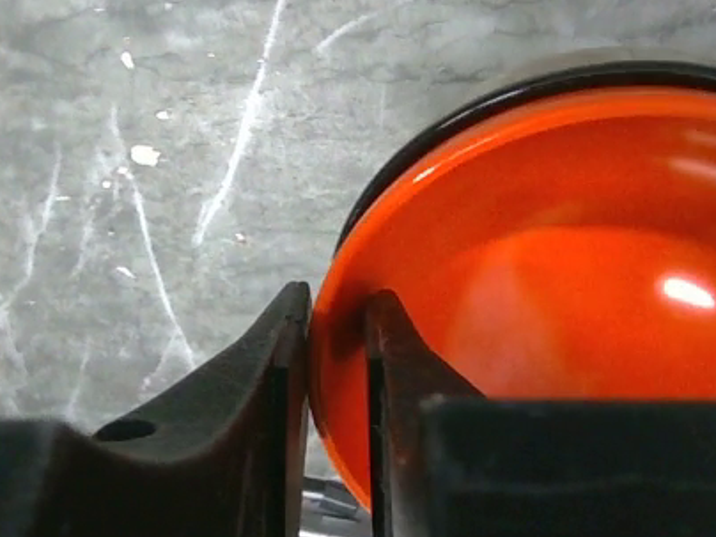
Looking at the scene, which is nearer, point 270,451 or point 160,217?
point 270,451

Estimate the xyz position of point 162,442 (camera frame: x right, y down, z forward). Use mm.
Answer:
(-20, 18, 72)

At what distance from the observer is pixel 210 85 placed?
0.626 ft

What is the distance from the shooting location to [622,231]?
153 millimetres

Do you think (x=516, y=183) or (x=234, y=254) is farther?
(x=234, y=254)

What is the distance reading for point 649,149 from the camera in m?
0.13

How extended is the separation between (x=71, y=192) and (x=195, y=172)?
0.04m

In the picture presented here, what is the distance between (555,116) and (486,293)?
0.06 m

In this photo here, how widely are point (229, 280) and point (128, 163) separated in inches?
1.92

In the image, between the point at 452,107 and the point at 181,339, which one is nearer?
the point at 452,107

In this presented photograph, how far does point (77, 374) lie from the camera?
27.0cm

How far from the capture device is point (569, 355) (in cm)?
16.9

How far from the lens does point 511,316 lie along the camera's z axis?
0.17 meters

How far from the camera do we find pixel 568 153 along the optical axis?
5.44 inches

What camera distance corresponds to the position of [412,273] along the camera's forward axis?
0.514 feet

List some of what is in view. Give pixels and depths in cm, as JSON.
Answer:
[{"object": "bowl", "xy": [640, 277], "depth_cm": 15.8}]

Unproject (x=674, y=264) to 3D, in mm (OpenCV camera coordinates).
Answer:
(71, -1, 155)
